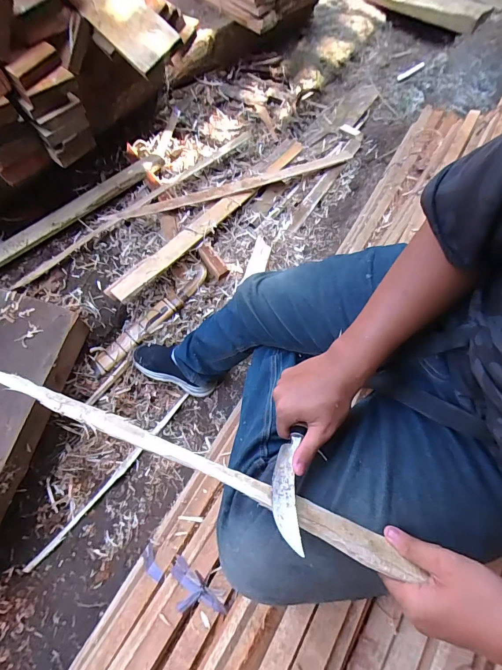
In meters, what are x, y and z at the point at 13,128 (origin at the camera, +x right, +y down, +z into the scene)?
(-0.588, -0.511, 0.872)

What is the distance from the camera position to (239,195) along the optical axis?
3.965 ft

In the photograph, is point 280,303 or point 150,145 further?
point 150,145

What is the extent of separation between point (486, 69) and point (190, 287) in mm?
1527

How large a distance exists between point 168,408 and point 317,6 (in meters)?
1.76

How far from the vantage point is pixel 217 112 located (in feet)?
4.53

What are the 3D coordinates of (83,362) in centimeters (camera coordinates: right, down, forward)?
(-49.4, 8.3, 104.2)

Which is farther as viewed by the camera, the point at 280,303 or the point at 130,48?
the point at 130,48

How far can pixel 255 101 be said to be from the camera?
4.637 feet

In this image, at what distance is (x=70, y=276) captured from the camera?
1.11 metres

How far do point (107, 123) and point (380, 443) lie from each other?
135.9 cm

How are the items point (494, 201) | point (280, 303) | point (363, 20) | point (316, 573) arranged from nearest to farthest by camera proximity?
point (494, 201) → point (316, 573) → point (280, 303) → point (363, 20)

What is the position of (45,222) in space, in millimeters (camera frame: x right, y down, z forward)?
(-646, -353, 1109)

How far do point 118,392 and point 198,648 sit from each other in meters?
0.69

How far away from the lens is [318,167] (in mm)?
1331

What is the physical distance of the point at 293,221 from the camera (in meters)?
1.30

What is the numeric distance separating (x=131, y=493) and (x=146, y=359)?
13.82 inches

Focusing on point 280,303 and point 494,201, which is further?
point 280,303

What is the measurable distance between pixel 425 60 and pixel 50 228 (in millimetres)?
1732

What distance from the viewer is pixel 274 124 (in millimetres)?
1417

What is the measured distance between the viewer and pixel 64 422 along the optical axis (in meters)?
1.01

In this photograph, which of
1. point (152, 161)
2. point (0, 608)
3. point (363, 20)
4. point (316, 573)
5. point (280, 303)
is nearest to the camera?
point (316, 573)

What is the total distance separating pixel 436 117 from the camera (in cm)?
120.1
